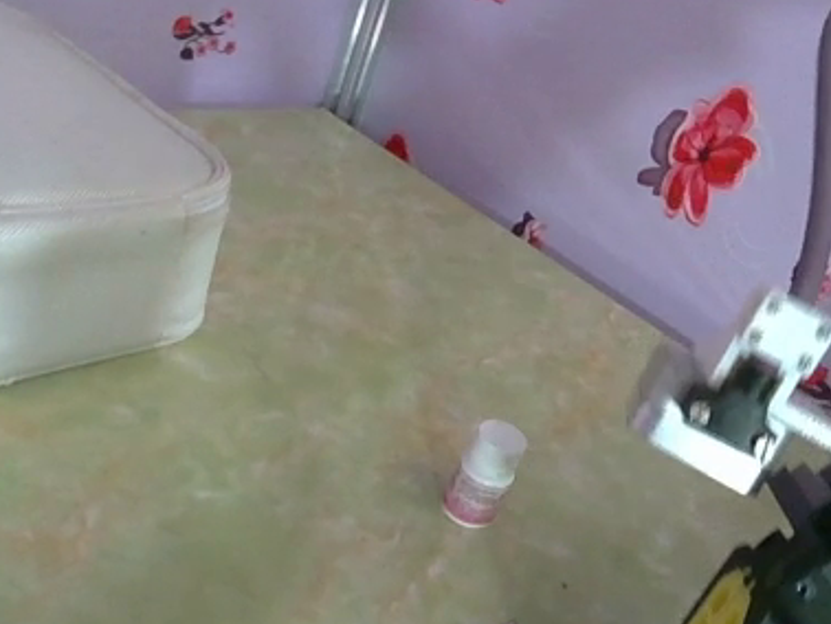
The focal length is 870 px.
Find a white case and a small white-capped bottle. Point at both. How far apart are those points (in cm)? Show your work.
White case: at (9, 218), depth ≈ 34.4 cm
Small white-capped bottle: at (480, 486), depth ≈ 42.1 cm
Gap across the image ≈ 22.0 cm
Depth gap = 42.1 − 34.4 = 7.7 cm
Straight-line distance = √(gap across the image² + depth gap²) = √(22.0² + 7.7²) = 23.3 cm
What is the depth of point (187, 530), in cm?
36.4
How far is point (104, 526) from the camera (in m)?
0.35
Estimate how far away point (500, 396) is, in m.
0.55
